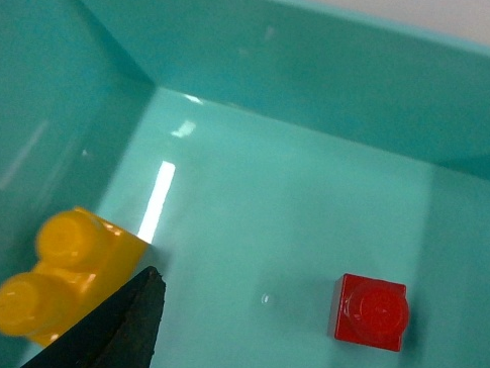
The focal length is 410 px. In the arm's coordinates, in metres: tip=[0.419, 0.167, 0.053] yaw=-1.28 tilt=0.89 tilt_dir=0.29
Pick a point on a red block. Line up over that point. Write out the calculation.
Red block: at (372, 311)
Going straight down, the gripper lands at: (306, 307)
Gap right in the image ≈ 0.027 m
Gap up in the image ≈ -0.005 m
Image right, in the arm's axes = (cos(yaw), sin(yaw)) = (cos(-1.28), sin(-1.28)) = (0.287, -0.958)
Image up, in the arm's axes = (-sin(yaw), cos(yaw)) = (0.958, 0.287)
Move = gap right · image right + gap up · image up = 0.027 · (0.287, -0.958) + (-0.005) · (0.958, 0.287) = (0.003, -0.027) m
Goal = tip + move = (0.419, 0.167) + (0.003, -0.027) = (0.422, 0.140) m
Length of the move = √(0.003² + (-0.027)²) = 0.027 m
Lined up before moving (within 0.02 m)? 0.027 ≥ 0.02, so no
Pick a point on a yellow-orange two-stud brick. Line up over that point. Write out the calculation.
Yellow-orange two-stud brick: at (57, 271)
Going straight down, the gripper lands at: (306, 307)
Gap right in the image ≈ -0.118 m
Gap up in the image ≈ 0.011 m
Image right, in the arm's axes = (cos(yaw), sin(yaw)) = (cos(-1.28), sin(-1.28)) = (0.287, -0.958)
Image up, in the arm's axes = (-sin(yaw), cos(yaw)) = (0.958, 0.287)
Move = gap right · image right + gap up · image up = -0.118 · (0.287, -0.958) + 0.011 · (0.958, 0.287) = (-0.023, 0.116) m
Goal = tip + move = (0.419, 0.167) + (-0.023, 0.116) = (0.396, 0.283) m
Length of the move = √((-0.023)² + 0.116²) = 0.118 m
Lined up before moving (within 0.02 m)? 0.118 ≥ 0.02, so no
